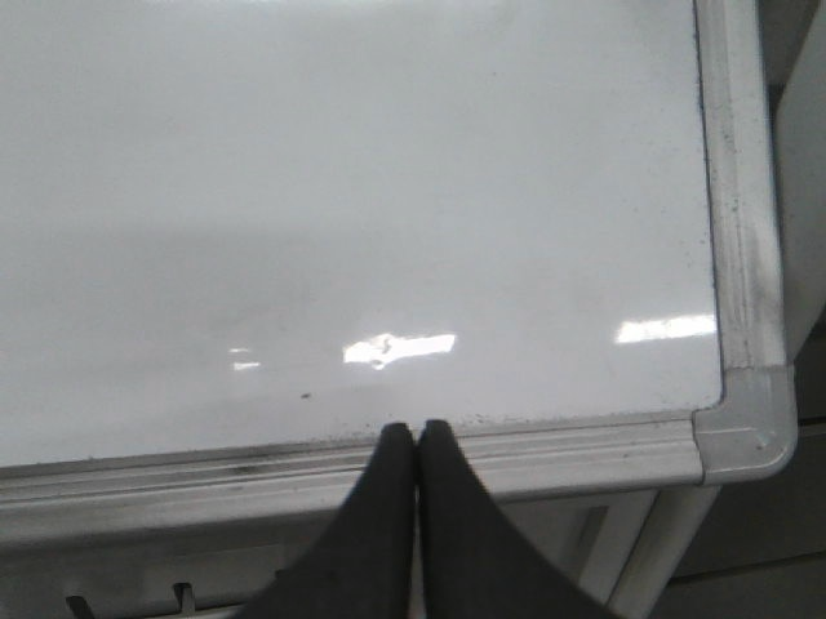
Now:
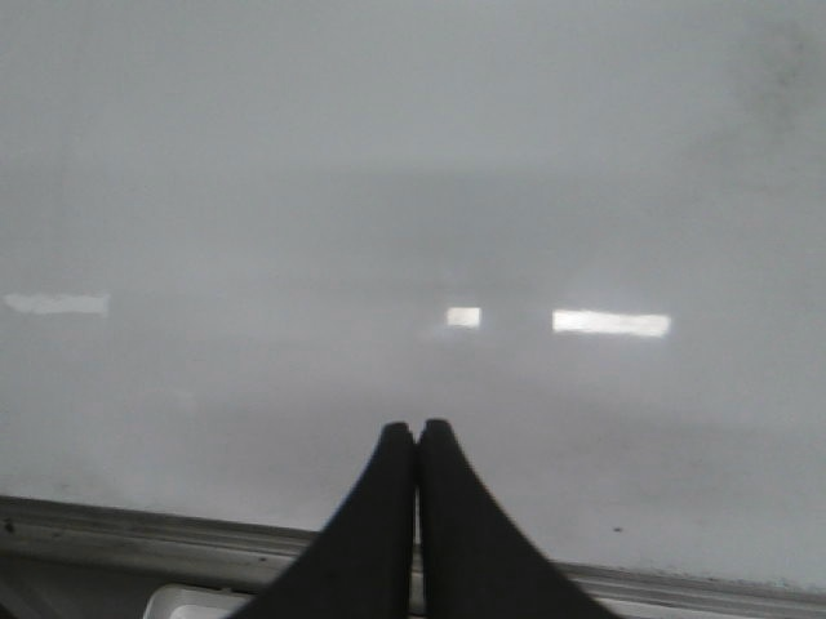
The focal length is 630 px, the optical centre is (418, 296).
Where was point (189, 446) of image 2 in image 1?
out of view
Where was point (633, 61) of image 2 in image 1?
out of view
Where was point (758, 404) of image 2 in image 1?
[449, 259]
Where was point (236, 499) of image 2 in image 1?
out of view
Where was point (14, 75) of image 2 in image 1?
out of view
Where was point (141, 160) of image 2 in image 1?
out of view
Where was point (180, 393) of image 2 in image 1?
out of view
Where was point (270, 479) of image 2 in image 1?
out of view
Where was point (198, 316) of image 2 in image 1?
out of view
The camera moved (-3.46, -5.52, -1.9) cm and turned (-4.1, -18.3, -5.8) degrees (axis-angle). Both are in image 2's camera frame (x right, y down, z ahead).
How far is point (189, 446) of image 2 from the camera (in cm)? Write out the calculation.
In image 1: out of view, so can't triangulate
Depth ≈ 23.0 cm
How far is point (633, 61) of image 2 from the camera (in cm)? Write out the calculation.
In image 1: out of view, so can't triangulate
Depth ≈ 20.3 cm
